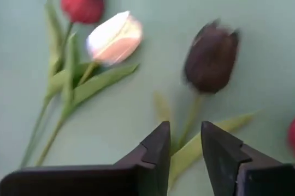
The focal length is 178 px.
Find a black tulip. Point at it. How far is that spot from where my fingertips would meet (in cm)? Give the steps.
Where the fingertips would meet: at (189, 127), depth ≈ 10.9 cm
Black tulip: at (211, 56), depth ≈ 11.0 cm
Ahead = object depth - fingertip depth = 11.0 - 10.9 = 0.1 cm
Right of the fingertips ≈ 1.4 cm
Down from the fingertips ≈ -4.4 cm
Distance = sqrt(ahead^2 + right^2 + down^2) = sqrt(0.1^2 + 1.4^2 + (-4.4)^2) = 4.6 cm
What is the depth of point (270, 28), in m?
0.120
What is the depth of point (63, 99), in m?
0.200
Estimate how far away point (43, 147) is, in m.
0.251
